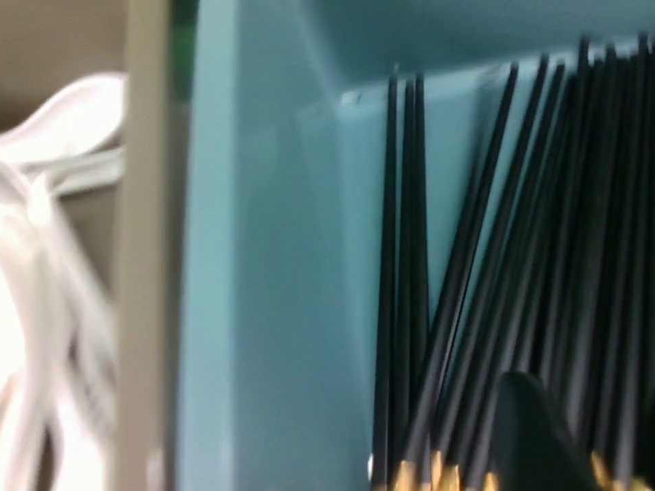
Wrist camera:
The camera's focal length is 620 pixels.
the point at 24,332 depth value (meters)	0.224
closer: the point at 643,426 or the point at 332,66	point at 643,426
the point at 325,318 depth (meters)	0.218
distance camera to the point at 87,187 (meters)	0.269
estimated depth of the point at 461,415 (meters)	0.212
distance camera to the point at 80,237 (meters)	0.262
